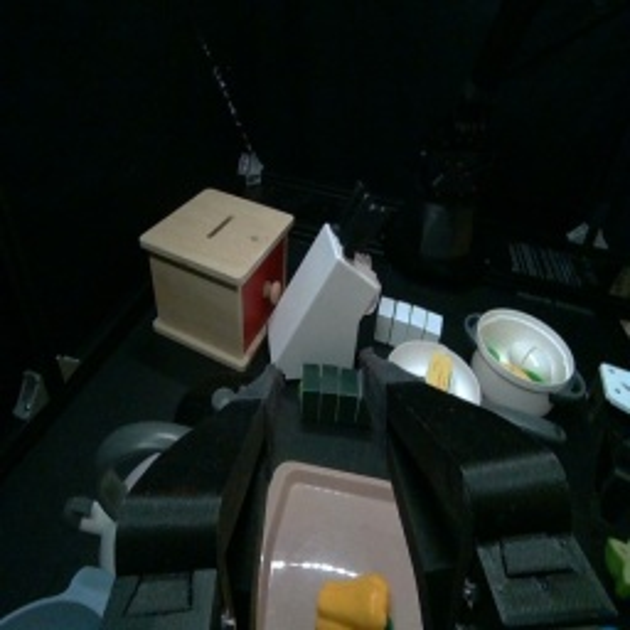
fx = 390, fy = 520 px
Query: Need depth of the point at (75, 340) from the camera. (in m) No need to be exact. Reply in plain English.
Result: Around 0.53 meters.
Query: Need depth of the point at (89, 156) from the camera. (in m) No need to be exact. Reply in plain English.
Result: Around 0.51 meters.
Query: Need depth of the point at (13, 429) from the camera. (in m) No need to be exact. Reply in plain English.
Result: Around 0.44 meters.
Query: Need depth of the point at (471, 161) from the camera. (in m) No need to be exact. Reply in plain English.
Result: Around 0.66 meters.
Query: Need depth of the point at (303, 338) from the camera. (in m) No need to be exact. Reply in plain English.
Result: Around 0.52 meters.
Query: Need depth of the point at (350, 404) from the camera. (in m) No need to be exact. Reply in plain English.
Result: Around 0.49 meters.
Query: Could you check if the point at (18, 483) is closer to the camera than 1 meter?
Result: Yes.
